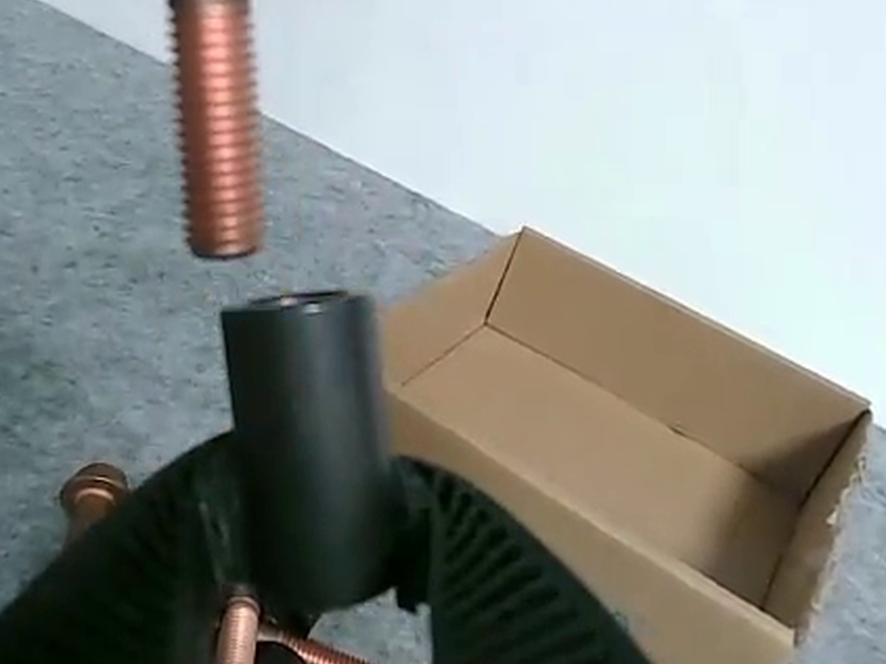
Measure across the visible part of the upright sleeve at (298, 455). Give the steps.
Physical span ≈ 1.8 cm
Edges: (240, 462), (384, 446)
Apparent span = √((384 - 240)² + (462 - 446)²) = 145 px
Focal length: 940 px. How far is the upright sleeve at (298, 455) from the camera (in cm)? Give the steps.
Distance = focal length × physical span / apparent span = 940 × 1.8 / 145 = 11.7 cm
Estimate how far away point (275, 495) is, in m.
0.116
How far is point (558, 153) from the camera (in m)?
0.488
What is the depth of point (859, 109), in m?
0.410
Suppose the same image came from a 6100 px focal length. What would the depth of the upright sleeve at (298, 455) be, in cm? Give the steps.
Distance = focal length × physical span / apparent span = 6100 × 1.8 / 145 = 75.7 cm
